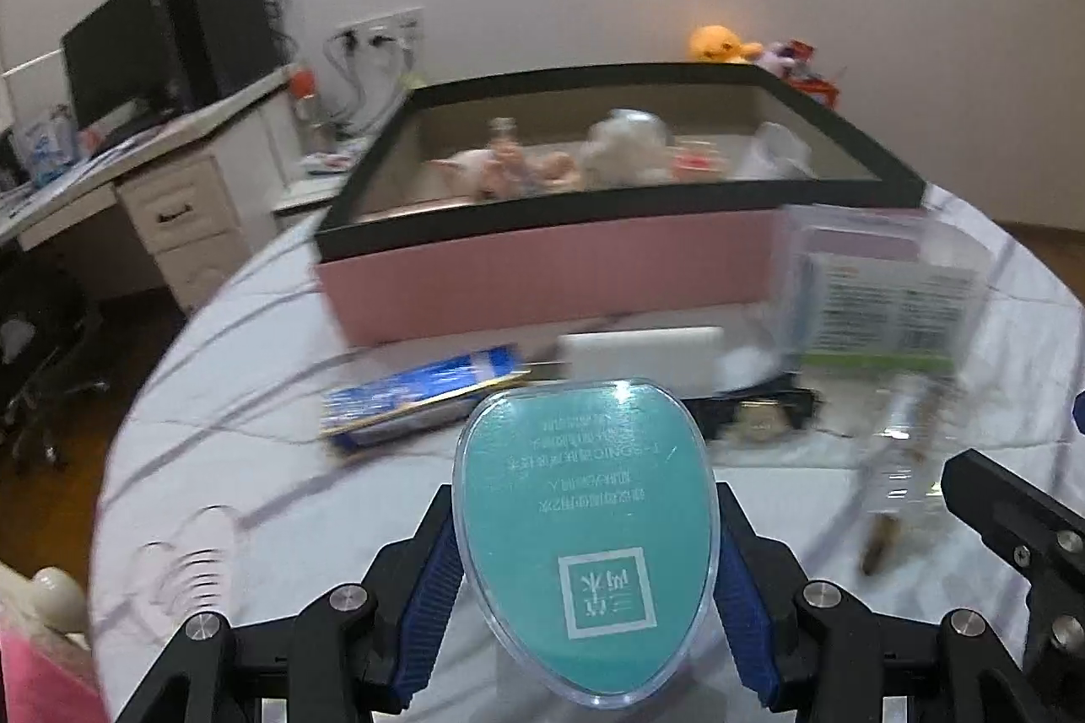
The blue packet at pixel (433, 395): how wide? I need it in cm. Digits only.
2.3
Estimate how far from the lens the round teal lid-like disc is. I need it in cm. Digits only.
8.2
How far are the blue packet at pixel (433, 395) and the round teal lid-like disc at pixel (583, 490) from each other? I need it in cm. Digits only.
10.4
